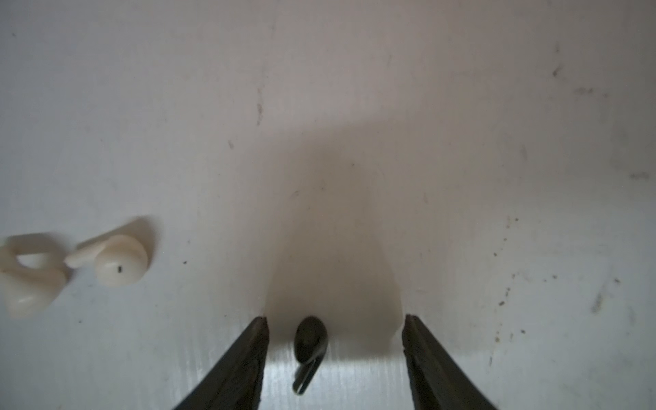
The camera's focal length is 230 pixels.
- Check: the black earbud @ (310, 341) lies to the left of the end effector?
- yes
